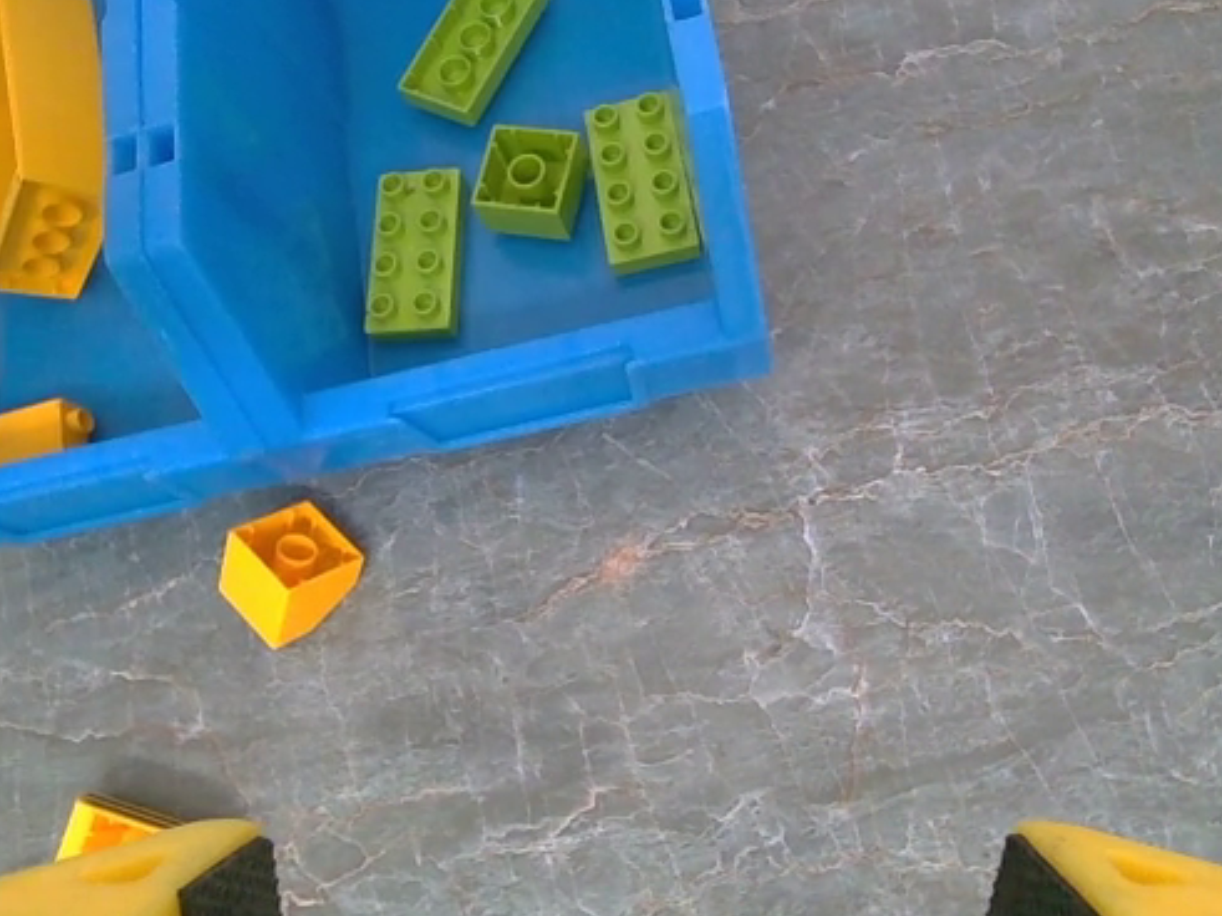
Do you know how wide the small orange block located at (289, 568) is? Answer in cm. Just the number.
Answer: 4.1
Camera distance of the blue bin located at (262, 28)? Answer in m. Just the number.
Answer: 0.314
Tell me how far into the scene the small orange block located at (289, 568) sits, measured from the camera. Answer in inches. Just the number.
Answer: 12.5
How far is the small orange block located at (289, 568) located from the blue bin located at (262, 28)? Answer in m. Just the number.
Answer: 0.176
